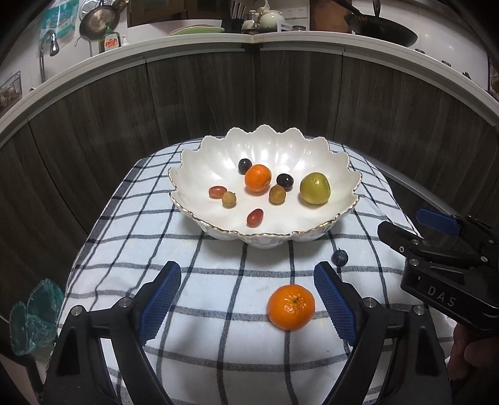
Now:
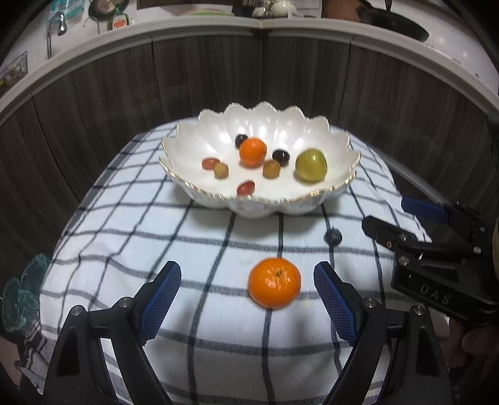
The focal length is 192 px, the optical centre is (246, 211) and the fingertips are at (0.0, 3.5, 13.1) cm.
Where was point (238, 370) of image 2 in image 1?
[265, 387]
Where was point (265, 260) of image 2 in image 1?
[281, 288]
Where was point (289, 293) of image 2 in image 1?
[306, 316]
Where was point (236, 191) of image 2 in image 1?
[246, 220]
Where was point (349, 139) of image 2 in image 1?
[348, 157]
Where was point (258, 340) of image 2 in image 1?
[280, 359]
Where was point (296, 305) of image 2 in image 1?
[312, 324]
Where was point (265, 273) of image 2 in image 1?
[283, 300]
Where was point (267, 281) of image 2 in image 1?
[285, 307]
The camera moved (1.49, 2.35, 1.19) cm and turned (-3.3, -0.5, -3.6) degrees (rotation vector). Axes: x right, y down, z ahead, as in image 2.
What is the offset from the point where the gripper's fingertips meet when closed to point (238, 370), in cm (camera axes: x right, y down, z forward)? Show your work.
Match in image 1: (265, 387)
Lens distortion: too large to triangulate
Depth by eye ≈ 11.7 cm
Right of the camera ≈ -0.7 cm
Down from the camera ≈ 13.0 cm
From the fingertips = (right, down, depth) - fingertips = (-0.7, 13.0, 11.7) - (0.0, 3.5, 13.1) = (-0.7, 9.5, -1.4) cm
Between the fingers? no
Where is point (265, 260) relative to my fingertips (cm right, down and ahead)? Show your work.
Match in image 1: (281, 288)
Lens distortion: too large to triangulate
Depth by eye ≈ 16.1 cm
Right of the camera = (x - centre x) × depth / focal length = (265 - 246) × 16.1 / 192 = 1.6 cm
Down from the camera = (y - centre y) × depth / focal length = (260 - 211) × 16.1 / 192 = 4.1 cm
From the fingertips = (right, down, depth) - fingertips = (1.6, 4.1, 16.1) - (0.0, 3.5, 13.1) = (1.6, 0.6, 3.0) cm
Between the fingers? no
